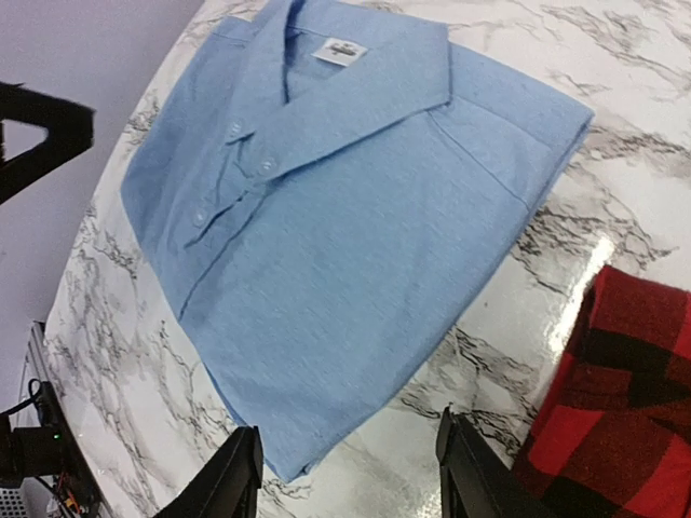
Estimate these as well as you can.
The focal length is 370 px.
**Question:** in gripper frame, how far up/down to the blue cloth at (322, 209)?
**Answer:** Shift 0.028 m up.

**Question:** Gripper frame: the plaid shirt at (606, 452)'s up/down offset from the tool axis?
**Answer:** Just 0.016 m down.

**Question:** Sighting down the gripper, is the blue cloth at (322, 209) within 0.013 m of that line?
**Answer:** no

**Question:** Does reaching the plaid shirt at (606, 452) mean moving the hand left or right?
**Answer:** right

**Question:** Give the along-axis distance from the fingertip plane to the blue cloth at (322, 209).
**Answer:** 0.113 m more.

